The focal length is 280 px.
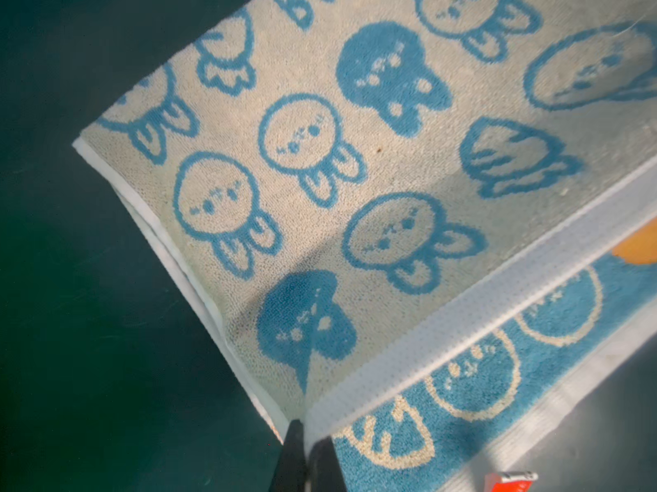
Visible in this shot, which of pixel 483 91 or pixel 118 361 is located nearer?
pixel 118 361

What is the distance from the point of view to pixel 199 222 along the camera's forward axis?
0.142 metres

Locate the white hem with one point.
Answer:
(513, 294)

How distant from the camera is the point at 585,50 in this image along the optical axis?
0.552 ft

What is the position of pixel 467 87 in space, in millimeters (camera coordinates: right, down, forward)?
(75, -81, 163)

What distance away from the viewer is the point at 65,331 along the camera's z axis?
14.2 centimetres

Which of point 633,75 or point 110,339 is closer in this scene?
point 110,339

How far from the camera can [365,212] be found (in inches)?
5.83

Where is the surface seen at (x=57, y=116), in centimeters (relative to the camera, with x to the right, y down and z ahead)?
(-16.8, -7.5, 16.0)

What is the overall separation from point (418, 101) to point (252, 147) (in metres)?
0.094

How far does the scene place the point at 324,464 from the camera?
0.070 metres

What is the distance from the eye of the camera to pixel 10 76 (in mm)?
163

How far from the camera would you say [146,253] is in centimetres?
15.1

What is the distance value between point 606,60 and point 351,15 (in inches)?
5.50

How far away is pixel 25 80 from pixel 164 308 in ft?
0.539

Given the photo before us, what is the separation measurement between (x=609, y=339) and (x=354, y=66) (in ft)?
0.626

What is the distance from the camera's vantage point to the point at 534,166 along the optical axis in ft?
0.491
